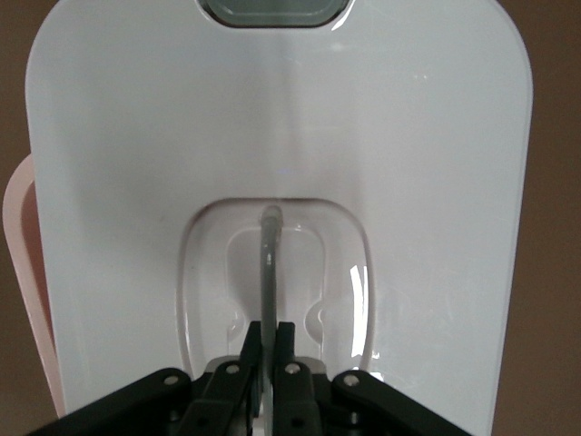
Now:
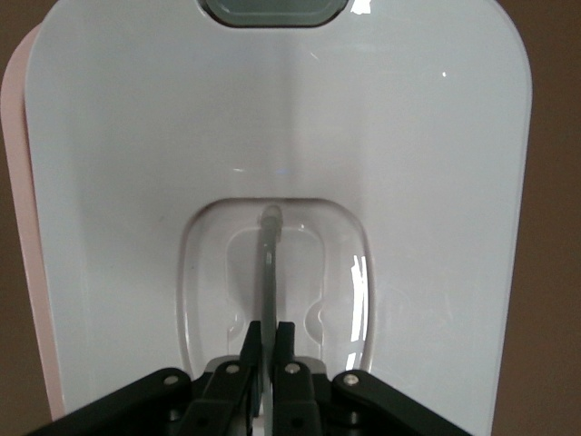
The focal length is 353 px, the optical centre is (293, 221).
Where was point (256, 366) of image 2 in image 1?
on the gripper
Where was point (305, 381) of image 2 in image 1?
on the gripper
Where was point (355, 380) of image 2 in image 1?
on the gripper
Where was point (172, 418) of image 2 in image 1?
on the gripper
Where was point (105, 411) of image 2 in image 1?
on the gripper
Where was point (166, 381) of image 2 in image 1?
on the gripper
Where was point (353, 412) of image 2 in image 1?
on the gripper
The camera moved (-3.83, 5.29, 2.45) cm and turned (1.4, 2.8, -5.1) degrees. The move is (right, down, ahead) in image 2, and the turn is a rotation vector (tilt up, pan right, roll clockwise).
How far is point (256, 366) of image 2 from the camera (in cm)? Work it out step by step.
Match in image 1: it moves with the camera, so can't triangulate
Estimated depth ≈ 12.7 cm
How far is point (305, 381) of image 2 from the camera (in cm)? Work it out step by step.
Match in image 1: it moves with the camera, so can't triangulate
Estimated depth ≈ 11.1 cm
